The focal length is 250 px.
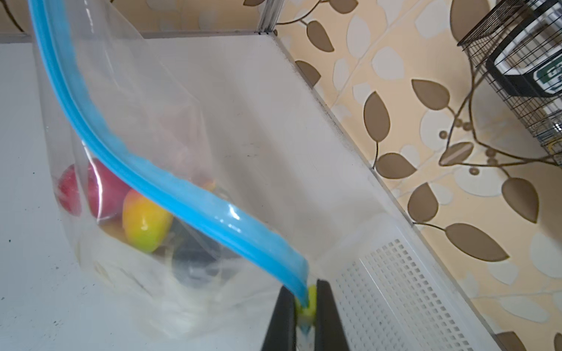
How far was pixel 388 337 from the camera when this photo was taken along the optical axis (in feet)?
1.419

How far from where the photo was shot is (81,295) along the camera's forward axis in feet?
1.075

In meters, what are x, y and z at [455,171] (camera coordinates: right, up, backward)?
(0.369, 0.008, -0.496)

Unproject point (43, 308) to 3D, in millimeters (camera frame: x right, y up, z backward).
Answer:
(-258, -134, -312)

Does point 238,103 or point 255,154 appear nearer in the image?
point 255,154

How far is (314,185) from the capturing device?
52.7cm

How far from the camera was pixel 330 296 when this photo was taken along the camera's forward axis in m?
0.087

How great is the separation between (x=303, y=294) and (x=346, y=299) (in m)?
0.398

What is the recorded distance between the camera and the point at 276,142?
54.1cm

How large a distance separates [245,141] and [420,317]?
432mm

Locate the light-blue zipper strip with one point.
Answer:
[170, 186]

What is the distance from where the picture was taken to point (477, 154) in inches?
17.88

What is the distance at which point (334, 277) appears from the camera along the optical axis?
0.448 meters

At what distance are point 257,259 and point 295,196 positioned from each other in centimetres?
41.2

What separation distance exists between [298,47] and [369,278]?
59.1 centimetres

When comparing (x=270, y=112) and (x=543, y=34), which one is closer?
(x=543, y=34)

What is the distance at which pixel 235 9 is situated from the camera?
0.675m

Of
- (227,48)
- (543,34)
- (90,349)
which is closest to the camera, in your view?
(543,34)
